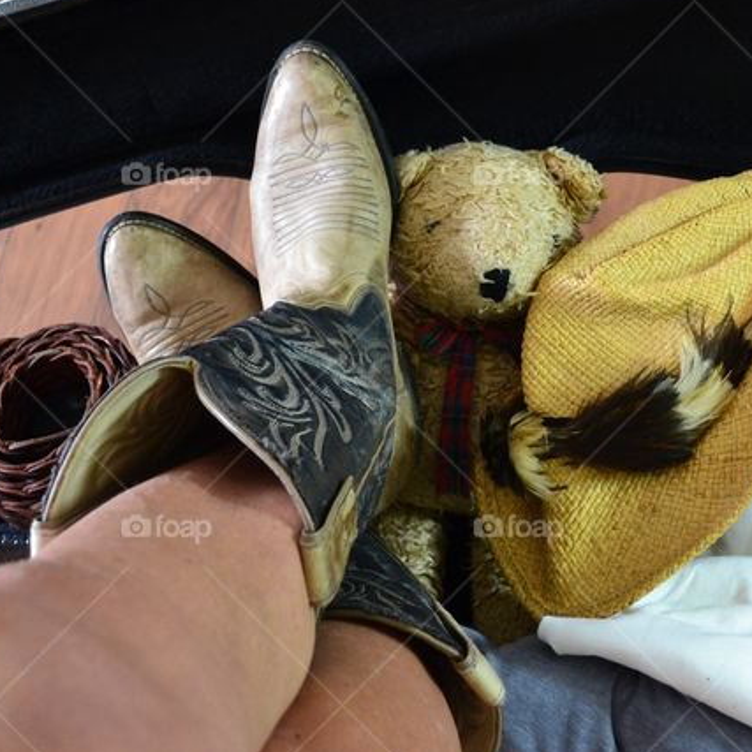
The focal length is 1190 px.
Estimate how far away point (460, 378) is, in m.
0.755
